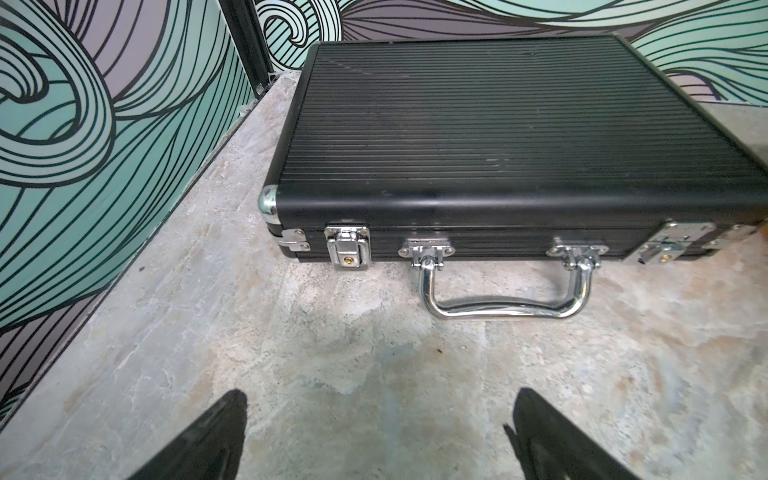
Q1. Looking at the wrist camera feed, what's the up/down separation between the black case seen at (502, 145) and the gripper's pointing line?
(A) down: 0.063 meters (B) up: 0.063 meters
A1. (B) up: 0.063 meters

Q2. The black case: how far in front of the fingers, along the direction the hand points?
(A) 0.426 meters (B) 0.062 meters (C) 0.117 meters (D) 0.224 meters
A2. (C) 0.117 meters

Q3. Is the black case positioned to the left or right of the gripper in this frame?
(A) left (B) right
A3. (B) right

